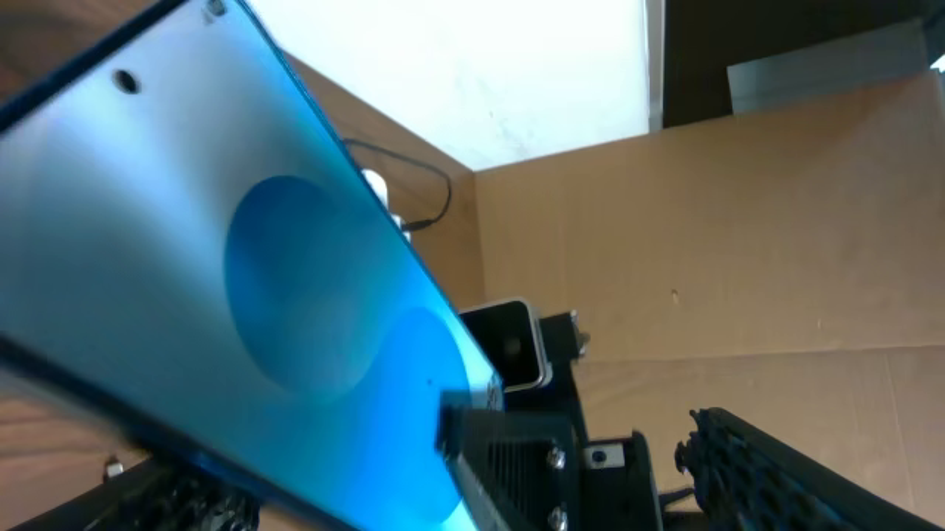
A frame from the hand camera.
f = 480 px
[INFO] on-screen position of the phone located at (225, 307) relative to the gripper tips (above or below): above
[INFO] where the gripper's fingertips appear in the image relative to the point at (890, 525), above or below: above
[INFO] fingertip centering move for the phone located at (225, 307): 4 cm left, 4 cm up
